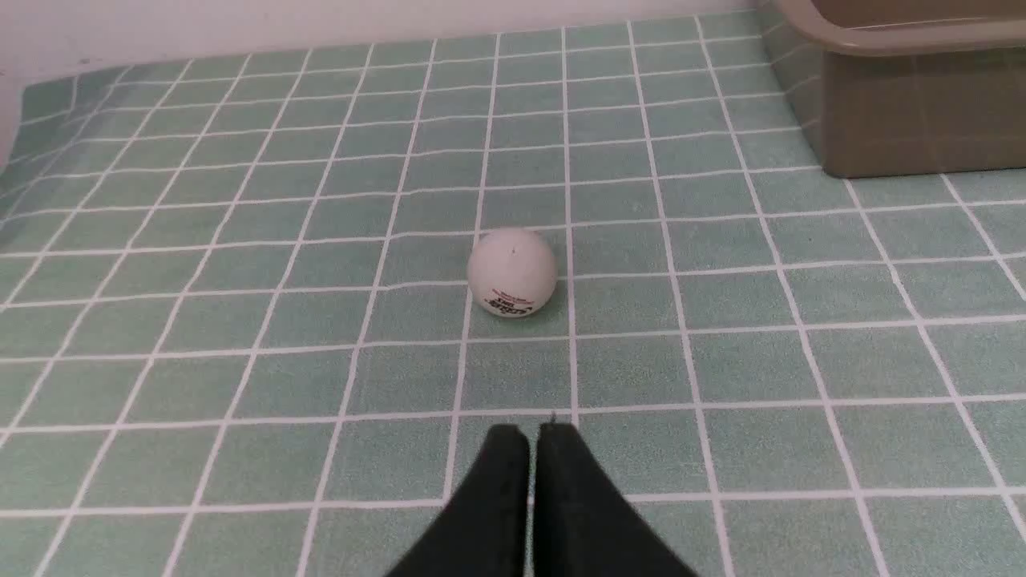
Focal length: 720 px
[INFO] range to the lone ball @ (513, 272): 30.9 cm
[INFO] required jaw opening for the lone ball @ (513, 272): 4.0 cm
